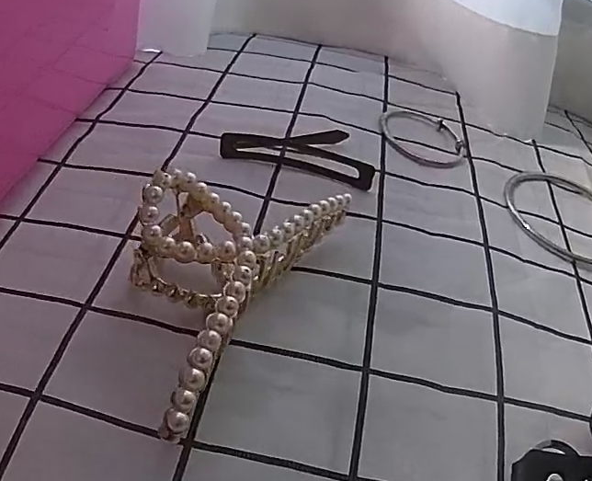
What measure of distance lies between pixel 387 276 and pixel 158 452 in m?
0.11

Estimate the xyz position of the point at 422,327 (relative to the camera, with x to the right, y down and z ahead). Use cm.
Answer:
(4.5, 3.0, 19.5)

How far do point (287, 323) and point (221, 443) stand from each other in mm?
51

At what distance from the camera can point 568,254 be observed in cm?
24.2

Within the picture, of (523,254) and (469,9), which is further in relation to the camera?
(469,9)

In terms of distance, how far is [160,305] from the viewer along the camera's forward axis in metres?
0.18

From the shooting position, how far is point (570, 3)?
34.4cm

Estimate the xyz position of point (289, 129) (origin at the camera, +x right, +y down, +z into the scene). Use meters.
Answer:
(-0.003, -0.056, 0.283)

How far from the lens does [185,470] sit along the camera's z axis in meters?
0.14

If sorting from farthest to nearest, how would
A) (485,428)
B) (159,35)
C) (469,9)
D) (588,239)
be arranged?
(159,35) > (469,9) > (588,239) > (485,428)

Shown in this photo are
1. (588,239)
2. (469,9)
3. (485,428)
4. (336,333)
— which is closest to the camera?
(485,428)

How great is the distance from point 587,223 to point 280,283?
178mm

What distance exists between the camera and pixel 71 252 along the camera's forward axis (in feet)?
0.65

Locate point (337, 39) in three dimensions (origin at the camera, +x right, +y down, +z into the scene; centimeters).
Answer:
(3.1, -14.7, 39.3)

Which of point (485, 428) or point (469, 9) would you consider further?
point (469, 9)

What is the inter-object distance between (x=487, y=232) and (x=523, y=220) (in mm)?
26

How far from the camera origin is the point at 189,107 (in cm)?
29.0

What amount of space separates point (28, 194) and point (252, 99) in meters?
0.13

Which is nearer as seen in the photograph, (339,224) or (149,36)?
(339,224)

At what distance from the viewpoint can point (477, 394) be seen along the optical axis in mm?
177

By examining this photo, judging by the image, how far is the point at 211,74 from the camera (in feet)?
1.07

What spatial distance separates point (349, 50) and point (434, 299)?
0.24 metres

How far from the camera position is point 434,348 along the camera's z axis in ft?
0.62
